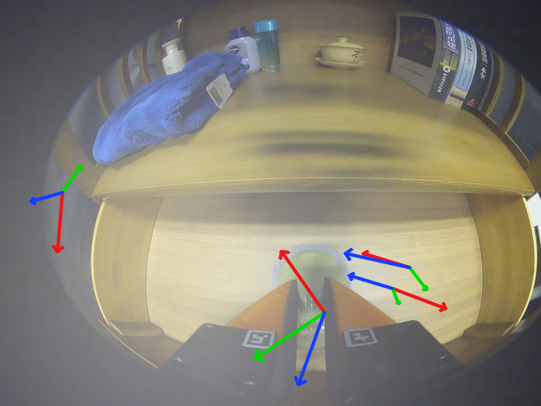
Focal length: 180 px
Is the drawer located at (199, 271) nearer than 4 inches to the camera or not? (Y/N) N.
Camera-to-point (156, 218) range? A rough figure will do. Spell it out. Eleven inches.
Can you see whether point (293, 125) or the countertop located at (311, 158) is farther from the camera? Point (293, 125).
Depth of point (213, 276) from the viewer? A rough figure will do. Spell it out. Eight inches.
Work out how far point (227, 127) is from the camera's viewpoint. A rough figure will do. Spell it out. Six inches.
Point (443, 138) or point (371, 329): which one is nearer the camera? Point (371, 329).
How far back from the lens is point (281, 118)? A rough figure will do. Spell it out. Five inches.
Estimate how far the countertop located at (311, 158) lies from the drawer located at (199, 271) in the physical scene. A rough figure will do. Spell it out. Eight inches.
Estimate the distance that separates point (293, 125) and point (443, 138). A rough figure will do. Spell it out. Five inches.
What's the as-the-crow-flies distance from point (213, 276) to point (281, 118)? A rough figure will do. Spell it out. Eight inches.
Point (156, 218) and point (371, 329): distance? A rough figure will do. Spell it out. Thirteen inches.
